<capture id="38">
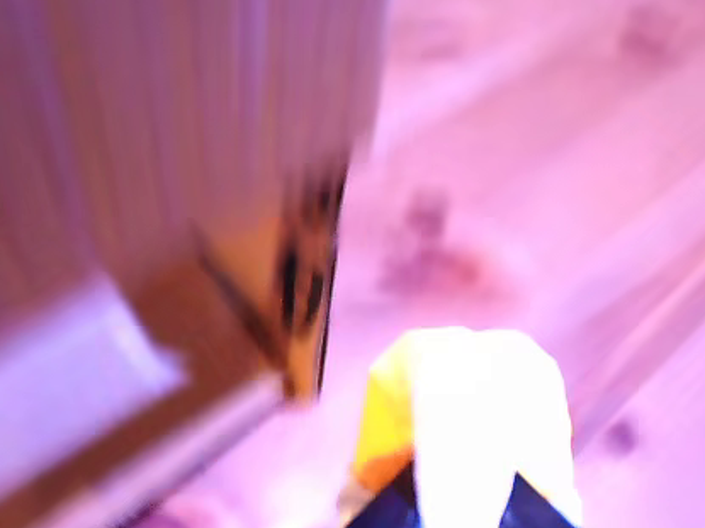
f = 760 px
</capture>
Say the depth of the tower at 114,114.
Roughly 12.0 cm
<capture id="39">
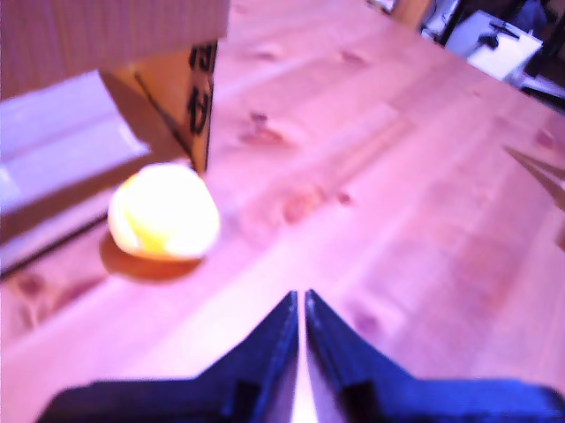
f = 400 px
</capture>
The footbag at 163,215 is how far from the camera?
Roughly 20.7 cm
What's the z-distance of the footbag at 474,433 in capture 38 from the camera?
Roughly 9.9 cm
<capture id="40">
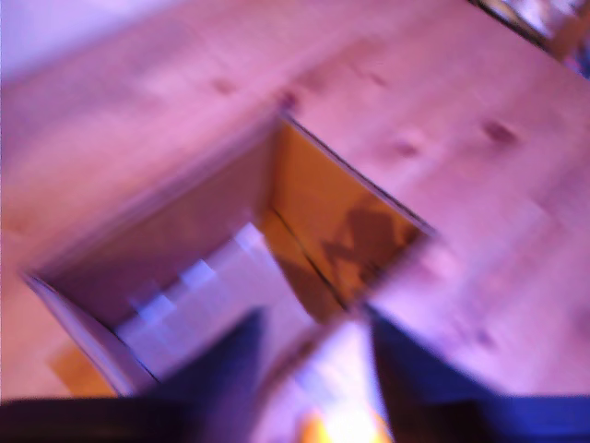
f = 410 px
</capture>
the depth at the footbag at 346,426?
Roughly 31.1 cm
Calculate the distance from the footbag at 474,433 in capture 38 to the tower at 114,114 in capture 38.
Roughly 7.1 cm
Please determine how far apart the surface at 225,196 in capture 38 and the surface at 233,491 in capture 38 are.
Roughly 10.4 cm
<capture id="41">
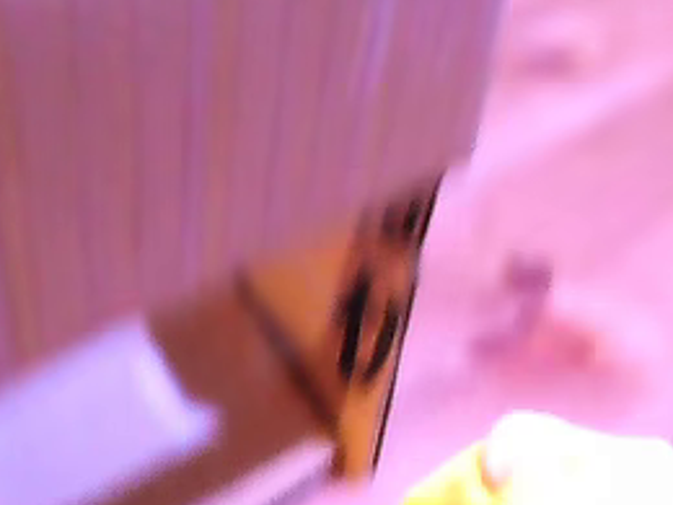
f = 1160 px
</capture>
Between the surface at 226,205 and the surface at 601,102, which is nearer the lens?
The surface at 226,205
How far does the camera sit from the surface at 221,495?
Roughly 27.4 cm
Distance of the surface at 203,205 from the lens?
Roughly 17.8 cm
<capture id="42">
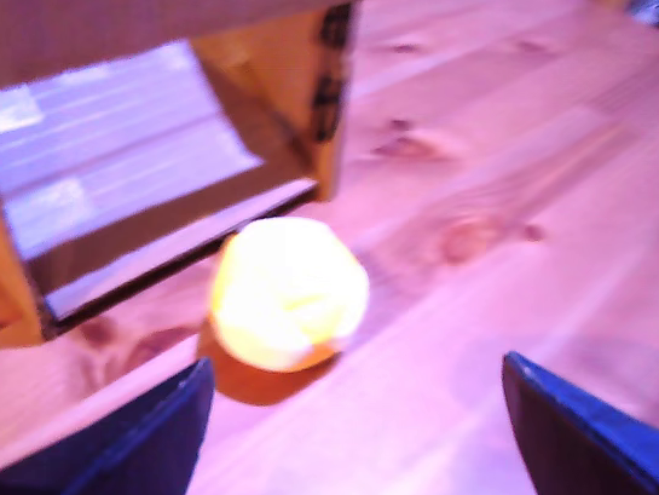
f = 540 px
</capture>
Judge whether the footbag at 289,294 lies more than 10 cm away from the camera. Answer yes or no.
Yes
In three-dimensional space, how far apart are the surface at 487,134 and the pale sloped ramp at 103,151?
Roughly 22.2 cm
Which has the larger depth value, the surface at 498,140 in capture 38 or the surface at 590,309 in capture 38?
The surface at 498,140 in capture 38
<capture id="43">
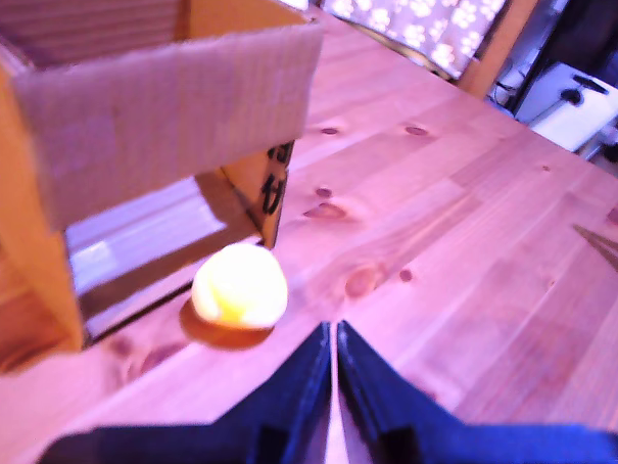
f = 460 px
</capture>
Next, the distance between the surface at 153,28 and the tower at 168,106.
Roughly 12.5 cm
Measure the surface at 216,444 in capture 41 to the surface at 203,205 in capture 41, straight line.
Roughly 11.5 cm
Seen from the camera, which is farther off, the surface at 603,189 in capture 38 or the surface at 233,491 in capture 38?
The surface at 603,189 in capture 38
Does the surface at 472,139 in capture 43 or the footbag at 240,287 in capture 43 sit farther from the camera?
The surface at 472,139 in capture 43
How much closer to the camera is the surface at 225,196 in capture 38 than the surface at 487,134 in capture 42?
19.0 cm
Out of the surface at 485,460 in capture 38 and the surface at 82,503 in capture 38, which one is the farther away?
The surface at 82,503 in capture 38
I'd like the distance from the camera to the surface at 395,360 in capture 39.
Roughly 23.1 cm
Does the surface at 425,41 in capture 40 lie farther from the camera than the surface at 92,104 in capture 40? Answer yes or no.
Yes
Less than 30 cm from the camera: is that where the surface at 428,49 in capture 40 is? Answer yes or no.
No
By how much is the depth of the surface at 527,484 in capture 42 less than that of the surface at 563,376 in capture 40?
15.1 cm
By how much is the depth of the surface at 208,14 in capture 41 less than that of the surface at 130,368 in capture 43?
11.4 cm
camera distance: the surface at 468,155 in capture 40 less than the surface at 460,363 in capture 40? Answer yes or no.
No
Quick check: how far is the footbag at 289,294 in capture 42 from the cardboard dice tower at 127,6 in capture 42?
Roughly 10.1 cm
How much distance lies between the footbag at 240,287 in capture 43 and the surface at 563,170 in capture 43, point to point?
Roughly 43.5 cm
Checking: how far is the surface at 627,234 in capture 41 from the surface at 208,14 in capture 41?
Roughly 23.6 cm
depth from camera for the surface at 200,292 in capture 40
Roughly 33.3 cm
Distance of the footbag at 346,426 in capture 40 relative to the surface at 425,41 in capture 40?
Roughly 43.4 cm
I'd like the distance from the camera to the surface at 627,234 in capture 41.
Roughly 36.3 cm
